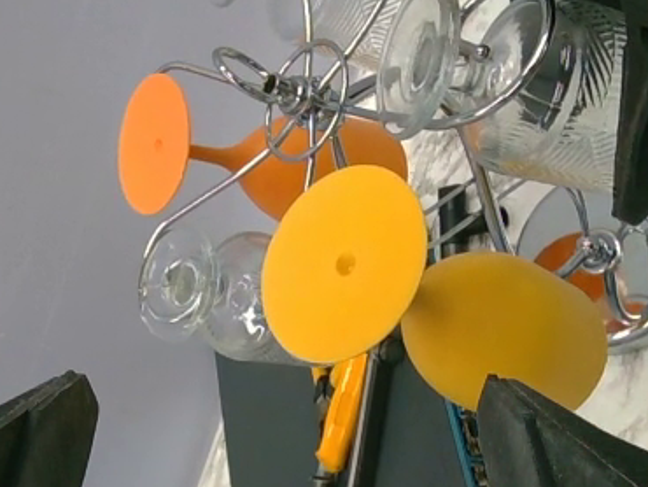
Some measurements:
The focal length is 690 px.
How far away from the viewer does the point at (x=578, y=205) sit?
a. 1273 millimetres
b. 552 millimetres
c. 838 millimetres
b
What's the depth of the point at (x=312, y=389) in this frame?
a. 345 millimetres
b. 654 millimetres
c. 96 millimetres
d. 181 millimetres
b
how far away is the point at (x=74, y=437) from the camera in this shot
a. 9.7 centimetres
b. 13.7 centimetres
b
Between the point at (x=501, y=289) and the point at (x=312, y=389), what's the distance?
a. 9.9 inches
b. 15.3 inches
b
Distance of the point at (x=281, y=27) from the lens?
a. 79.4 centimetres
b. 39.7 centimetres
b
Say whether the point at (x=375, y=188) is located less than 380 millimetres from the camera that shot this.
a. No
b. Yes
b
